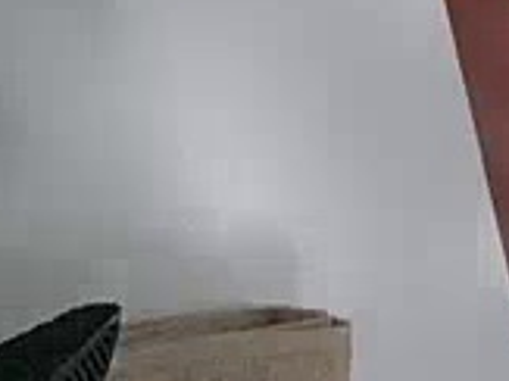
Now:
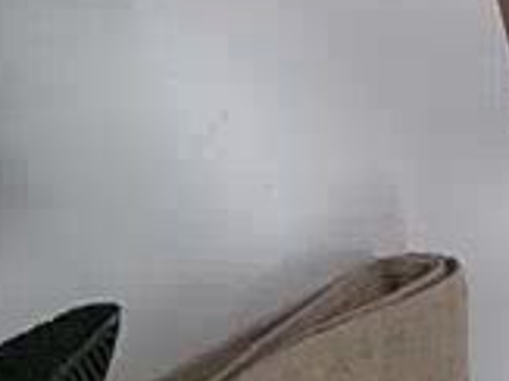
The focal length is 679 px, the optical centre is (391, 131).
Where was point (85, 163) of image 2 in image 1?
[50, 256]
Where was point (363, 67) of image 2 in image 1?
[322, 148]
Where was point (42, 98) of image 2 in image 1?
[13, 200]
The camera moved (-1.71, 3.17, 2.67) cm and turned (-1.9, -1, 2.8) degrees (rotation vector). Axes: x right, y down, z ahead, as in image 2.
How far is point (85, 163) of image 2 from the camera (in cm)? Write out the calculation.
Same point in image 1: (50, 256)
Lens distortion: small
Corrected for the turn = (50, 256) rotated by (1.9, 1, -2.8) degrees = (73, 248)
Parallax in y = 248 - 163 = 85 px
Pixels from centre = 248 - 131 = 117 px
Depth = (focal length * move down - pixels from centre * move ahead) / parallax = (679 * 3.17 - 117 * 2.67) / 85 = (2152.43 - 312.39) / 85 = 1840.04 / 85 = 21.6 cm
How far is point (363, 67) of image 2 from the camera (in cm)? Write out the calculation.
Same point in image 1: (322, 148)
Lens distortion: small
Corrected for the turn = (322, 148) rotated by (1.9, 1, -2.8) degrees = (334, 129)
Parallax in y = 129 - 67 = 62 px
Pixels from centre = 129 - 131 = -2 px
Depth = (focal length * move down - pixels from centre * move ahead) / parallax = (679 * 3.17 - (-2) * 2.67) / 62 = (2152.43 - (-5.34)) / 62 = 2157.77 / 62 = 34.8 cm
